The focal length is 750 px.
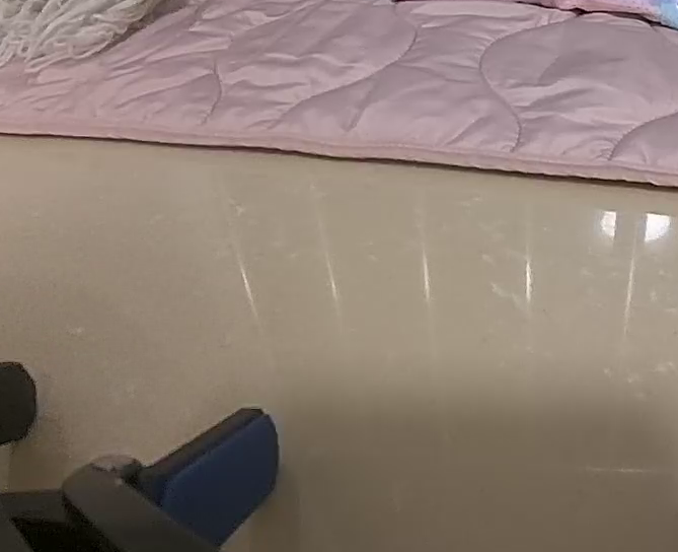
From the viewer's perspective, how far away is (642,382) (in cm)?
16.2

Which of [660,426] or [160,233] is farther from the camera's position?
[160,233]

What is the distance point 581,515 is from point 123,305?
13.8cm

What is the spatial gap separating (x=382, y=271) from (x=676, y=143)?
0.104 meters

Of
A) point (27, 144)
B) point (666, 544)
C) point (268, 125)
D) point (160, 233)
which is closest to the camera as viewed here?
point (666, 544)

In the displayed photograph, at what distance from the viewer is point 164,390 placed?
18.7 centimetres

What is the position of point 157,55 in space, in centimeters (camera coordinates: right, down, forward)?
(-8.7, -9.9, 33.3)

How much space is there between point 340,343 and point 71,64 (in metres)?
0.232

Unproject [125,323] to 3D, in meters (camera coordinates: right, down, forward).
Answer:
(-0.061, 0.013, 0.208)

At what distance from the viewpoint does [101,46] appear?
0.353m

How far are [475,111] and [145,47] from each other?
177 mm

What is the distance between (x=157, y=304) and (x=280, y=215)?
0.049 metres

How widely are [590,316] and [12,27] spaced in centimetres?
33.3

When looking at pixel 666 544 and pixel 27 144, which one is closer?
pixel 666 544

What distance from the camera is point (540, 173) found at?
229 millimetres

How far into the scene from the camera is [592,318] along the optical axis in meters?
0.181

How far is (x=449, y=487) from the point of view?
15.2 cm

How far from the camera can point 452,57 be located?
29.1 cm

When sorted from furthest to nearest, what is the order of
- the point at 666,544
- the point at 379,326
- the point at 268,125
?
the point at 268,125 → the point at 379,326 → the point at 666,544

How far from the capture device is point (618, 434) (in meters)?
0.153

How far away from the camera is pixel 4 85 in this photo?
0.342m

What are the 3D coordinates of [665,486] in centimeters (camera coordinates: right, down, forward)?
(6.5, 4.4, 14.0)
